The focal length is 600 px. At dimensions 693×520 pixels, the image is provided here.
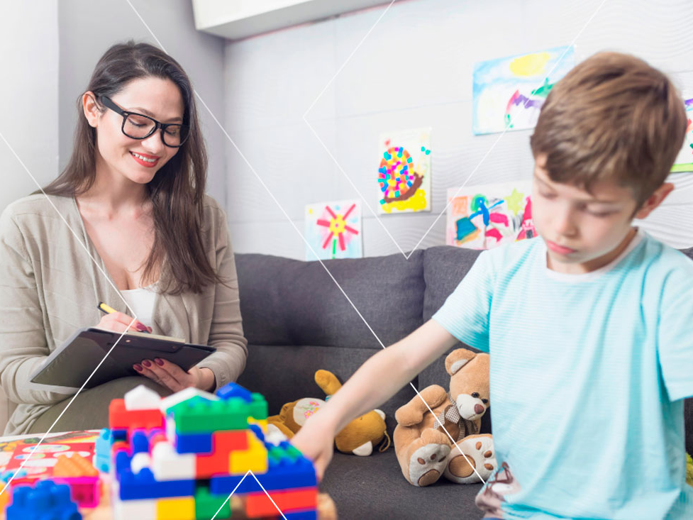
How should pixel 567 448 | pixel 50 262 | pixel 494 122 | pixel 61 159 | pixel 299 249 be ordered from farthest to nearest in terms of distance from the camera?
pixel 299 249
pixel 494 122
pixel 61 159
pixel 50 262
pixel 567 448

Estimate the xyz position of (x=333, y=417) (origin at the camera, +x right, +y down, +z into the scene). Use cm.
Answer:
(-1, 15, 56)

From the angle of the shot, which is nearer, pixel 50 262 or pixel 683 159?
pixel 50 262

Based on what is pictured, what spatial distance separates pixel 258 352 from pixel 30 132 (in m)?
0.65

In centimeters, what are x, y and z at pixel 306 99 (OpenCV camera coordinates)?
(-11, -45, 168)

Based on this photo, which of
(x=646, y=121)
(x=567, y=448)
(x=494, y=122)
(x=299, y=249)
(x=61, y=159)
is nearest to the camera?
(x=646, y=121)

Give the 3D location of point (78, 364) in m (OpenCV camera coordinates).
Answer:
(-0.39, 0.15, 0.86)

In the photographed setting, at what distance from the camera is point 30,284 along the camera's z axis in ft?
3.25

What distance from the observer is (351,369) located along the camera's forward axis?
1225 millimetres

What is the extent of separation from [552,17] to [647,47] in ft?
0.69

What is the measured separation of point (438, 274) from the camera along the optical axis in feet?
3.79

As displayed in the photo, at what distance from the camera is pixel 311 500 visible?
39 centimetres

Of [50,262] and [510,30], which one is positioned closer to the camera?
[50,262]

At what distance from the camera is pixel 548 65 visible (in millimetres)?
1335

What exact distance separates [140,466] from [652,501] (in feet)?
1.57

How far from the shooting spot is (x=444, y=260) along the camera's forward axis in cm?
116

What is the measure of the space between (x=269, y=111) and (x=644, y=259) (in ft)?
4.35

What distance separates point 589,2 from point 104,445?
131 cm

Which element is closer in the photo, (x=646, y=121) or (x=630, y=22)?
(x=646, y=121)

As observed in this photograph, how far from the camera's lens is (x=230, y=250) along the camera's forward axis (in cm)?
122

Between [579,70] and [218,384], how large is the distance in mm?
787

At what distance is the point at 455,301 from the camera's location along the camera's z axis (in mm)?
686

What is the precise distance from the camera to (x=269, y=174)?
1747 millimetres
